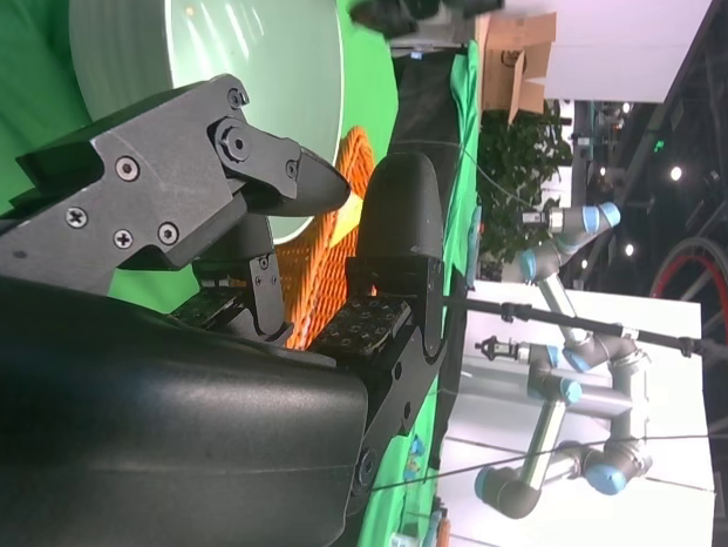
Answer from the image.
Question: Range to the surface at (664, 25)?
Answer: approximately 2.24 m

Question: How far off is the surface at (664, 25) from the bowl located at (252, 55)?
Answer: approximately 2.72 m

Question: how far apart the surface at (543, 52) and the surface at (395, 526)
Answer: approximately 2.34 m

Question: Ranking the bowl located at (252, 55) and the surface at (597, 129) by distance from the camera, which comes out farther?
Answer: the surface at (597, 129)

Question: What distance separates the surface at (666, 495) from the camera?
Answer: approximately 1.73 m

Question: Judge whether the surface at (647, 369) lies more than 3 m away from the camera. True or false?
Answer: false

